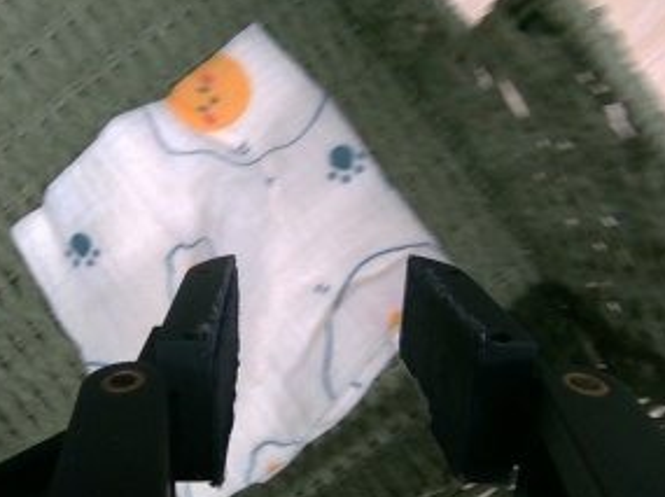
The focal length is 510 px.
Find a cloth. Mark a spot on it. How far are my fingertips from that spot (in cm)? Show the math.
Where the fingertips would meet: pixel (321, 299), depth ≈ 11.4 cm
Cloth: pixel (232, 169), depth ≈ 20.4 cm
Forward = object depth − fingertip depth = 20.4 − 11.4 = 9.0 cm
Right of the fingertips ≈ -2.8 cm
Down from the fingertips ≈ -4.7 cm
Total distance = √(forward² + right² + down²) = √(9.0² + (-2.8)² + (-4.7)²) = 10.5 cm
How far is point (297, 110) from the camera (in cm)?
20.7
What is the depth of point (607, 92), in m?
0.111
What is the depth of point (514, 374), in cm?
7.2
